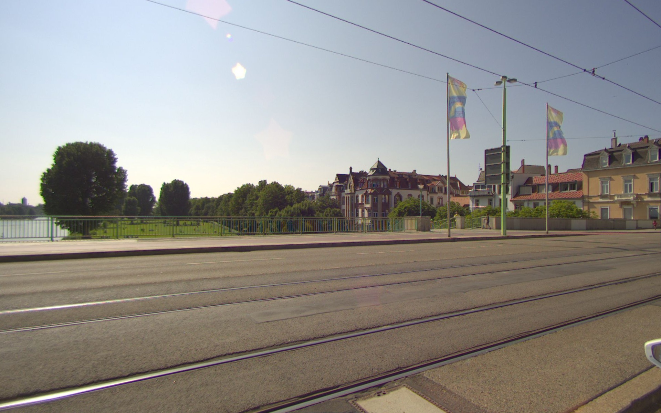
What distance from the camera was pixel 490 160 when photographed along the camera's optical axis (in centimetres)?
2507

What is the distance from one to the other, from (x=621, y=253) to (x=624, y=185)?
1833 inches

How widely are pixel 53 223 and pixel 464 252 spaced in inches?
698

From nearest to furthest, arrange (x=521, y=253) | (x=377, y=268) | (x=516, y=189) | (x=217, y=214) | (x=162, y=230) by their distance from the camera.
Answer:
(x=377, y=268) → (x=521, y=253) → (x=162, y=230) → (x=217, y=214) → (x=516, y=189)

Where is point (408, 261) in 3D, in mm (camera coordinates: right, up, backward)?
(2074, -1395, -9347)

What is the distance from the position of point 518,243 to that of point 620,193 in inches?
1692

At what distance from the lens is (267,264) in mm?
9241

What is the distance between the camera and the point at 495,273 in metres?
7.86

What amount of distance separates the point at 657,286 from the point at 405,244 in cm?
967

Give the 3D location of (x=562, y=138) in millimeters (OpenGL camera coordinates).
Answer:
(17868, 5312, -26420)

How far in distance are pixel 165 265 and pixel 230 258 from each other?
1953 mm

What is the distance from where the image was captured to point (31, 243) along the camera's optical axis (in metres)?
12.5

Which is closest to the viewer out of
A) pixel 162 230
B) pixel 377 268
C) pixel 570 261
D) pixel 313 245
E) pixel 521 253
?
pixel 377 268

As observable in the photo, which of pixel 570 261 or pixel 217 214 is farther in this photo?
pixel 217 214

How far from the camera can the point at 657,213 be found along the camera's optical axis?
4355 centimetres

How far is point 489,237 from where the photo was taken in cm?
2084

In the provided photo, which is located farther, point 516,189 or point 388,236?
point 516,189

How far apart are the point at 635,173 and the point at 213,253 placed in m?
56.6

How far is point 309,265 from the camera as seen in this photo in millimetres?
8430

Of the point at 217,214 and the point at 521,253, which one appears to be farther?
the point at 217,214

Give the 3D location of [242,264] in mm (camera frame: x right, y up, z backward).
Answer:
(-2464, -1461, -9251)

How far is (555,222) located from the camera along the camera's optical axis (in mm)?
34457

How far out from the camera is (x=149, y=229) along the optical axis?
17043mm
